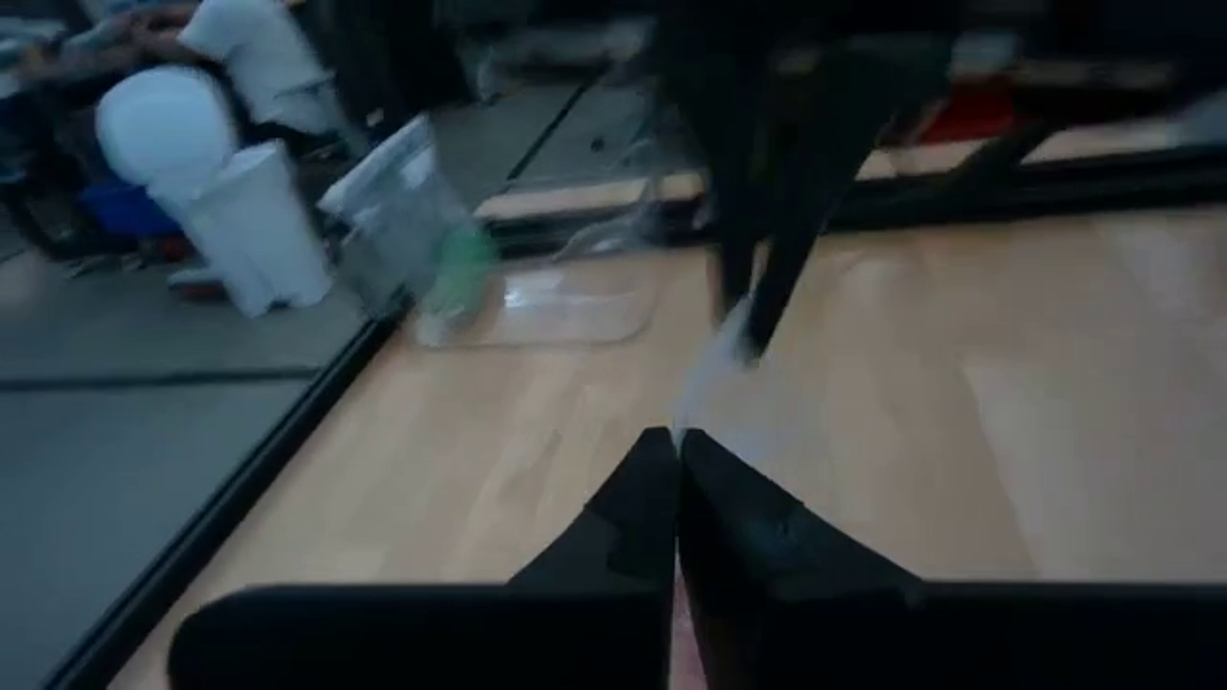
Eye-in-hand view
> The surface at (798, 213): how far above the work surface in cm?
21.2
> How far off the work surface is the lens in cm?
28.9
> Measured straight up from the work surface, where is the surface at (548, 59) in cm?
25.2
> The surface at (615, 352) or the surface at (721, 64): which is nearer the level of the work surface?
surface at (615, 352)
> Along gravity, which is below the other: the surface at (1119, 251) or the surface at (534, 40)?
surface at (1119, 251)
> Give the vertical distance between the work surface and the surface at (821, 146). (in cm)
22.8
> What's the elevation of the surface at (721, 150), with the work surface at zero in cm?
22.8
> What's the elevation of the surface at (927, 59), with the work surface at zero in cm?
24.5
